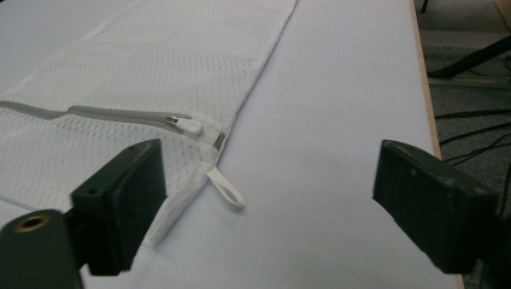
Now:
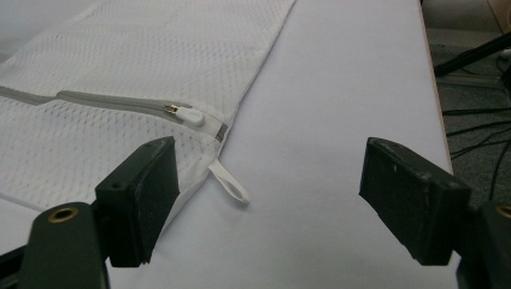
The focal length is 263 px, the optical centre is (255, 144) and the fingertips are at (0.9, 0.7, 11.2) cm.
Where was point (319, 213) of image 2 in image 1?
[311, 216]
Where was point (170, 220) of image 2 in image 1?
[170, 224]
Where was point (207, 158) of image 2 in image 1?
[206, 165]
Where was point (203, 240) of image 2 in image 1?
[201, 242]
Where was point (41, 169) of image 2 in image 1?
[54, 178]
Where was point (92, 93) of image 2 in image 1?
[100, 107]
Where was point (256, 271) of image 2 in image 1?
[250, 271]
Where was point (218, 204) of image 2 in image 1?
[216, 208]
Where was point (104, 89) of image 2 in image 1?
[111, 103]
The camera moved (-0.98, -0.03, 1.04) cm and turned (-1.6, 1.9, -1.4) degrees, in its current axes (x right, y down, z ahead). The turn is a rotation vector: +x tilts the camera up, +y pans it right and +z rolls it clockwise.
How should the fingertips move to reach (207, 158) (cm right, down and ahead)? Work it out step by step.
In image 1: (206, 165)
Lens distortion: small, but the shift is too small to rely on once the turn is undone
Depth by eye: about 18.0 cm
Right of the camera = (x - centre x) * depth / focal length = (207 - 255) * 18.0 / 263 = -3.3 cm
Down from the camera = (y - centre y) * depth / focal length = (158 - 144) * 18.0 / 263 = 1.0 cm
Offset = (right, down, depth) - fingertips = (-3.3, 1.0, 18.0) - (0.9, 0.7, 11.2) = (-4.2, 0.3, 6.8) cm
Between the fingers? no
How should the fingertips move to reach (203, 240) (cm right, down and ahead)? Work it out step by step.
In image 1: (201, 242)
Lens distortion: small
Corrected for the turn = (201, 242) rotated by (1.6, -1.9, 1.4) degrees = (190, 233)
Disparity in x = 190 - 203 = -13 px
Pixels from centre = 190 - 255 = -65 px
Depth = (focal length * move right - pixels from centre * move ahead) / disparity = (263 * (-0.98) - (-65) * 1.04) / (-13) = (-257.74 - (-67.6)) / (-13) = -190.14 / (-13) = 14.6 cm
Right of the camera = (x - centre x) * depth / focal length = (203 - 255) * 14.6 / 263 = -2.9 cm
Down from the camera = (y - centre y) * depth / focal length = (240 - 144) * 14.6 / 263 = 5.3 cm
Offset = (right, down, depth) - fingertips = (-2.9, 5.3, 14.6) - (0.9, 0.7, 11.2) = (-3.8, 4.6, 3.4) cm
Between the fingers? no
